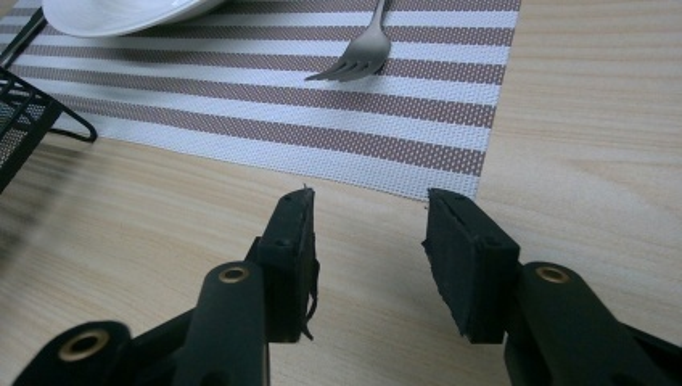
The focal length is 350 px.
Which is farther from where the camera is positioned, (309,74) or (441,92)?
(309,74)

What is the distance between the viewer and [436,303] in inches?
4.76

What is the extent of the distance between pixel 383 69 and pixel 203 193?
107 millimetres

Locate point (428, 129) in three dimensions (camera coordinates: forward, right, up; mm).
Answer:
(151, 38, 27)

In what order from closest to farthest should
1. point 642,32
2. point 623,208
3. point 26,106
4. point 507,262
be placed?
point 507,262 < point 623,208 < point 642,32 < point 26,106

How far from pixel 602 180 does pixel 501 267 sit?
8.4cm

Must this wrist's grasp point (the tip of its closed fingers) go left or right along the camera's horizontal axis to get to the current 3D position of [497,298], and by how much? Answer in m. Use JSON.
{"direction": "right", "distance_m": 0.023}

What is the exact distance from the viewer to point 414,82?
0.16 metres

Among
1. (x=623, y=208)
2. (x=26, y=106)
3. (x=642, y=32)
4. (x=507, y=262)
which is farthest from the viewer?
(x=26, y=106)

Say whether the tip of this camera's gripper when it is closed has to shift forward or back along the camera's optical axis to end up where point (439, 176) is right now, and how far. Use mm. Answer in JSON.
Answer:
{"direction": "forward", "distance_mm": 28}

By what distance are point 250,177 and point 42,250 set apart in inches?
4.81

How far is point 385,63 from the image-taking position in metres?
0.17

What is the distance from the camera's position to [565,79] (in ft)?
0.47

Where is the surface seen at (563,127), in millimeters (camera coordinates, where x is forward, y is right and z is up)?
(135, 87, 25)

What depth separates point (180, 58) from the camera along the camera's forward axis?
0.737ft

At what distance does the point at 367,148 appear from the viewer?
0.15 m

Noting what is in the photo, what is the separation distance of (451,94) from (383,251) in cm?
7.7

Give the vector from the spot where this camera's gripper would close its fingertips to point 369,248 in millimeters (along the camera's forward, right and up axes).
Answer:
(23, 2, -15)

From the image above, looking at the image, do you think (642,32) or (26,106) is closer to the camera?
(642,32)

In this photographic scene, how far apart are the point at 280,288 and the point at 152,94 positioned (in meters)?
0.20

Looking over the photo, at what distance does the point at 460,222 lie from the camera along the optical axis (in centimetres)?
7.8

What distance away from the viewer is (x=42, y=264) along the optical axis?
0.588 ft

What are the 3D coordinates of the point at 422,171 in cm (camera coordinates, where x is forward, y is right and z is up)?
(14.3, 3.3, 0.9)

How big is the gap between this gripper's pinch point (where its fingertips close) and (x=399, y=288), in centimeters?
3.4

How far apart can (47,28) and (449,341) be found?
1.288 ft

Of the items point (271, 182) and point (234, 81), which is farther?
point (234, 81)

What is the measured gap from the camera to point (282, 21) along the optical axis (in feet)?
0.69
